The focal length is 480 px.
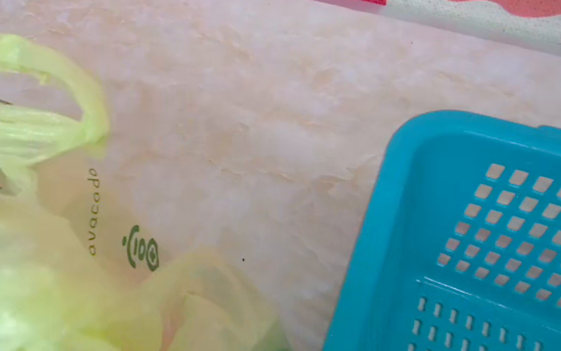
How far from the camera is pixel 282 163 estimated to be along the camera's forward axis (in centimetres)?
39.0

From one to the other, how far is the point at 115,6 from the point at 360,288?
0.40 m

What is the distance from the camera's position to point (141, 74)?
43.5 cm

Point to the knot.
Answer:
(32, 342)

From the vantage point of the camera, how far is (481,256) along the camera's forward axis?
0.32 metres

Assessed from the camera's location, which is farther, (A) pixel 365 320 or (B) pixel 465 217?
(B) pixel 465 217

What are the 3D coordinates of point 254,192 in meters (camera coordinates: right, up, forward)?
(-0.022, -0.012, 0.373)

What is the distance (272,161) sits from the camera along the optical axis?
390mm

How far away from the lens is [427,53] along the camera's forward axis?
0.46 m

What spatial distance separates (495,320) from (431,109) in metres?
0.17

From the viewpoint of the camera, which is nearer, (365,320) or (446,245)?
(365,320)

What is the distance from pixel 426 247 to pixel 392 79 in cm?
16.9

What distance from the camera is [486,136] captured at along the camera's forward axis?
0.898 ft

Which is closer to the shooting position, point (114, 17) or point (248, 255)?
point (248, 255)

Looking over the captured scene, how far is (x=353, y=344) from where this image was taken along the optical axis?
0.21 meters

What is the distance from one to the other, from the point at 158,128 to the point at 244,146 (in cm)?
7.5

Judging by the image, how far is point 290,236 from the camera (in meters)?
0.35

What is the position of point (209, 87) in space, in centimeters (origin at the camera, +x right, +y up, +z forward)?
(-6.5, 7.4, 43.0)
